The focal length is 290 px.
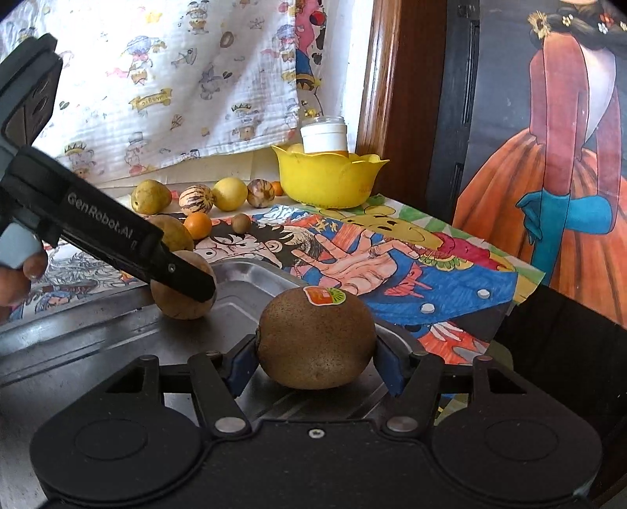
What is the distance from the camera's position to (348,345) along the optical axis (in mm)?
119

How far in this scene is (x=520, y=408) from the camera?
0.052 meters

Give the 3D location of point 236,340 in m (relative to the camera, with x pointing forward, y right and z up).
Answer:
(0.185, -0.053, -0.047)

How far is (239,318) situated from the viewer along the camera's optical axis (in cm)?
21.0

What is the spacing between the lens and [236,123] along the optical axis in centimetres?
47.4

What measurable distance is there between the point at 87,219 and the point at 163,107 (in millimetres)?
393

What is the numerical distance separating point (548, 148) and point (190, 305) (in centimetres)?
74.8

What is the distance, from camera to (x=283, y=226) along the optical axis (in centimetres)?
40.6

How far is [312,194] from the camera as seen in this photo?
0.487 m

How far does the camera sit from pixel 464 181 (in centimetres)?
66.9

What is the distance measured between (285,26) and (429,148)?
1.574 ft

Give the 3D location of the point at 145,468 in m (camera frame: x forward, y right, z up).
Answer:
(0.037, -0.031, -0.036)

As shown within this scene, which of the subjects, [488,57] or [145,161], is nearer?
[145,161]

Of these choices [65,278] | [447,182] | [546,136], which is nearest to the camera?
[65,278]

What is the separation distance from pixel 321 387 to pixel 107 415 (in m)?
0.090

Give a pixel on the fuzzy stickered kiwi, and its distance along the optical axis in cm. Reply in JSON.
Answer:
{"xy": [316, 337], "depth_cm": 11.8}

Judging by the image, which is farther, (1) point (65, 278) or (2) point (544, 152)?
(2) point (544, 152)

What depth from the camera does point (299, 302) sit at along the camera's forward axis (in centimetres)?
12.9
